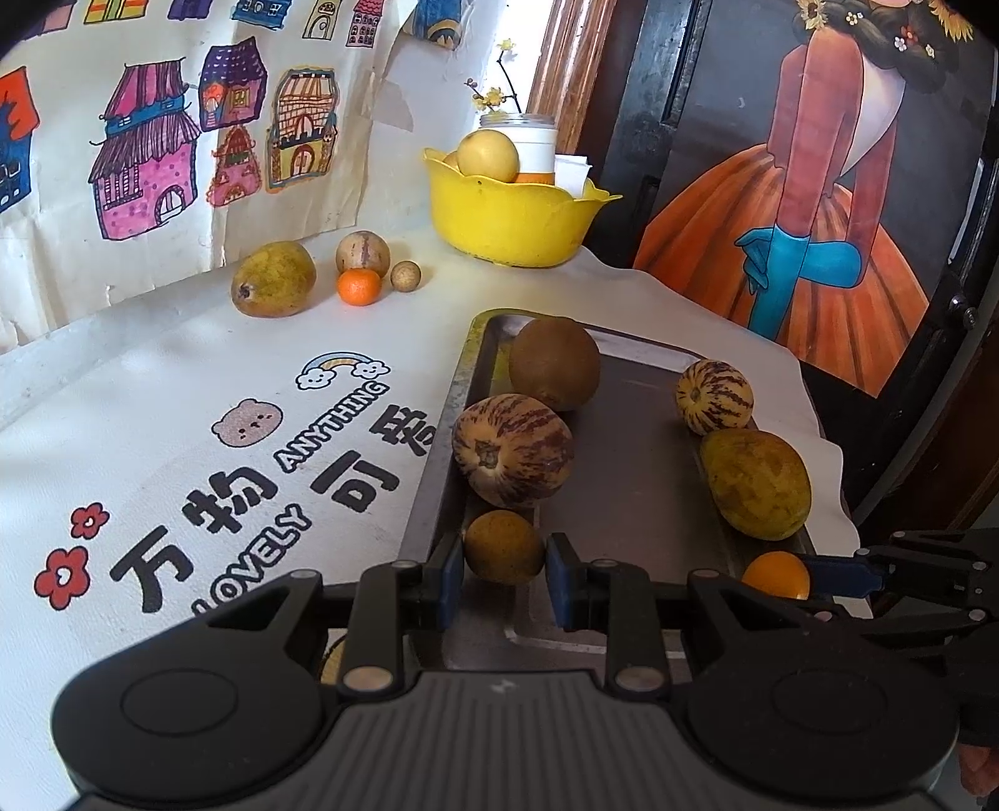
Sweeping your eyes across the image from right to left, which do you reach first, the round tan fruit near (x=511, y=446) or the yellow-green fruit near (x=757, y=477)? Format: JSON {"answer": "the yellow-green fruit"}
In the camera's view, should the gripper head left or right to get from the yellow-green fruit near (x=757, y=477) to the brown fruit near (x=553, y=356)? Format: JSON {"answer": "left"}
